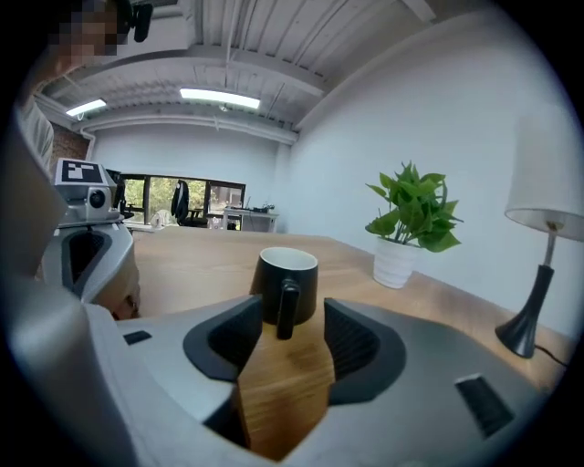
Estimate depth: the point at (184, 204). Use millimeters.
1984 mm

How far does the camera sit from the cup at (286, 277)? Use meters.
0.132 m

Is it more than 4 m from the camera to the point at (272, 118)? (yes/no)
No

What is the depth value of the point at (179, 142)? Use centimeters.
209.6 cm

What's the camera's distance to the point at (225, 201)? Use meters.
2.930 m

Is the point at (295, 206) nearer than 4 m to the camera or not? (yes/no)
Yes

